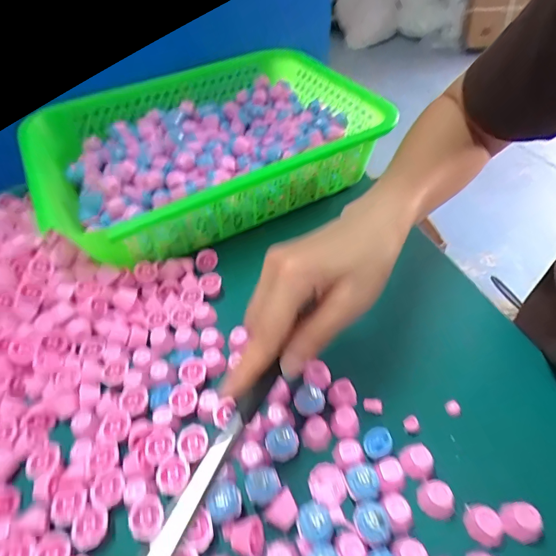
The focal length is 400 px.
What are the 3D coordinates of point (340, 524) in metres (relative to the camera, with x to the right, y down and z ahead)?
(0.038, 0.149, 0.244)

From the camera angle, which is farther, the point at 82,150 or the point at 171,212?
the point at 82,150

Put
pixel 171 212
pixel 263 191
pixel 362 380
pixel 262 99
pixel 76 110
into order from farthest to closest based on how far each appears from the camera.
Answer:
pixel 262 99 → pixel 76 110 → pixel 263 191 → pixel 171 212 → pixel 362 380

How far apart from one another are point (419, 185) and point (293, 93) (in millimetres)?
318

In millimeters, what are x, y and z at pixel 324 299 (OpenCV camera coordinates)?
(27, 12, 229)

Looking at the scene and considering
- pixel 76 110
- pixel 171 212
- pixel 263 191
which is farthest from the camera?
pixel 76 110

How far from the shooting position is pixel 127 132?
47.3 cm

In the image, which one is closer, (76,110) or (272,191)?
(272,191)

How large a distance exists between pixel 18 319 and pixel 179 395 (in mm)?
158

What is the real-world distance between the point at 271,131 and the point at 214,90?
111 mm

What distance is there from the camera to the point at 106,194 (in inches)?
15.48

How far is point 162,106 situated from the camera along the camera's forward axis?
512 millimetres

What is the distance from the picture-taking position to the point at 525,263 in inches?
57.48

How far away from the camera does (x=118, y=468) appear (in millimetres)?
263

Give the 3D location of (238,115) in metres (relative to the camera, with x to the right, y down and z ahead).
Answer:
(-0.051, -0.213, 0.526)

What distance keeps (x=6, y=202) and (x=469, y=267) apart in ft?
4.27

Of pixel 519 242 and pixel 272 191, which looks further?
pixel 519 242

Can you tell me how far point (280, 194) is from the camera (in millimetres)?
409

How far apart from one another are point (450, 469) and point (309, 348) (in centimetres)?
12.6

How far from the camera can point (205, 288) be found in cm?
36.2

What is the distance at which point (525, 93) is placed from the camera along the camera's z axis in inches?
11.14

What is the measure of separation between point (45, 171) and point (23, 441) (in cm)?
27.2

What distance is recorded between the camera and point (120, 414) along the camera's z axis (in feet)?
0.95
